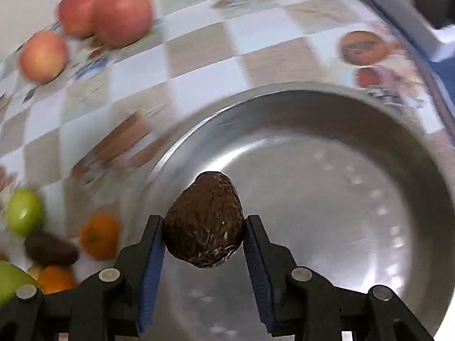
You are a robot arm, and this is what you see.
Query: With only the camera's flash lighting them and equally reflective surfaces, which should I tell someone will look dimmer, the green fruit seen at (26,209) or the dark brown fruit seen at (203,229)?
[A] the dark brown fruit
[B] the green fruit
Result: [B]
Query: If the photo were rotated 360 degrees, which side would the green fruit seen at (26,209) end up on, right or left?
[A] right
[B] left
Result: [B]
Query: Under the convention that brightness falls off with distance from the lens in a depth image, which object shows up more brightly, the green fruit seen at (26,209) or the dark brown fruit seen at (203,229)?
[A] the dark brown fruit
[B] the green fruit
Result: [A]
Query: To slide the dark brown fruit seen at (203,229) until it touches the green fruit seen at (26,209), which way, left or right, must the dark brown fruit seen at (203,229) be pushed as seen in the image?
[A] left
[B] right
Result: [A]
